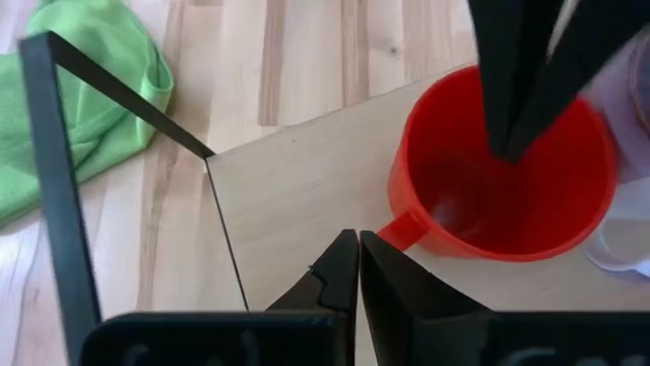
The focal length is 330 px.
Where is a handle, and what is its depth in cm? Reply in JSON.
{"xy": [402, 232], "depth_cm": 14.7}
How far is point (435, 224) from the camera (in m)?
0.131
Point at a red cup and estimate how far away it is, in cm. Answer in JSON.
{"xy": [481, 206], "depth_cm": 20.0}
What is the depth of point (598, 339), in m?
0.035
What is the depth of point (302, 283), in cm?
6.9
